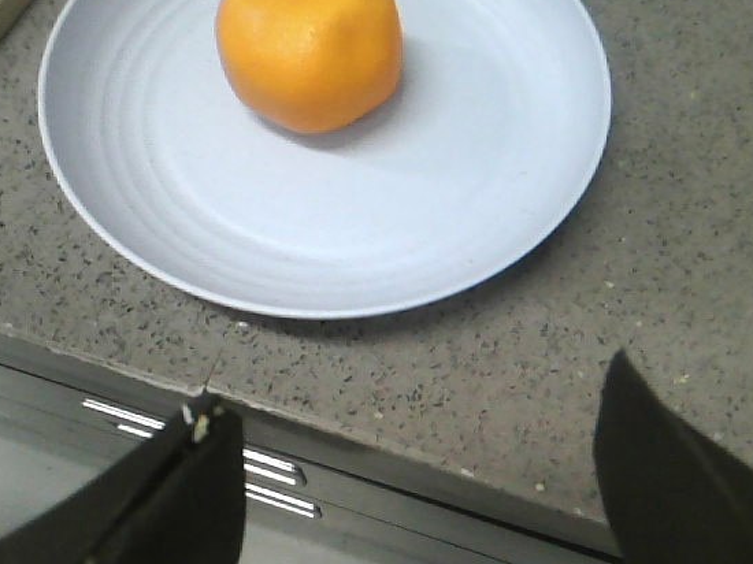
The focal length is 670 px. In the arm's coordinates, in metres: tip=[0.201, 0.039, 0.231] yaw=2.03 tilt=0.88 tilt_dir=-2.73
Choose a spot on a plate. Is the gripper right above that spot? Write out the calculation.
Plate: at (384, 214)
Where the gripper would land: (400, 534)
Error right in the image ~ -0.006 m
Error up in the image ~ 0.121 m
Image right, in the arm's axes = (cos(yaw), sin(yaw)) = (cos(2.03), sin(2.03)) = (-0.443, 0.896)
Image up, in the arm's axes = (-sin(yaw), cos(yaw)) = (-0.896, -0.443)
Move = error right * image right + error up * image up = -0.006 * (-0.443, 0.896) + 0.121 * (-0.896, -0.443) = (-0.106, -0.059) m
Goal = tip + move = (0.201, 0.039) + (-0.106, -0.059) = (0.095, -0.020) m
Length of the move = sqrt((-0.106)**2 + (-0.059)**2) = 0.121 m
Lined up (within 0.02 m)? 0.121 >= 0.02, so no
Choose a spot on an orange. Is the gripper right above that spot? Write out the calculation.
Orange: at (307, 22)
Where the gripper would land: (400, 534)
Error right in the image ~ -0.034 m
Error up in the image ~ 0.166 m
Image right, in the arm's axes = (cos(yaw), sin(yaw)) = (cos(2.03), sin(2.03)) = (-0.443, 0.896)
Image up, in the arm's axes = (-sin(yaw), cos(yaw)) = (-0.896, -0.443)
Move = error right * image right + error up * image up = -0.034 * (-0.443, 0.896) + 0.166 * (-0.896, -0.443) = (-0.134, -0.104) m
Goal = tip + move = (0.201, 0.039) + (-0.134, -0.104) = (0.067, -0.065) m
Length of the move = sqrt((-0.134)**2 + (-0.104)**2) = 0.170 m
Lined up (within 0.02 m)? 0.170 >= 0.02, so no
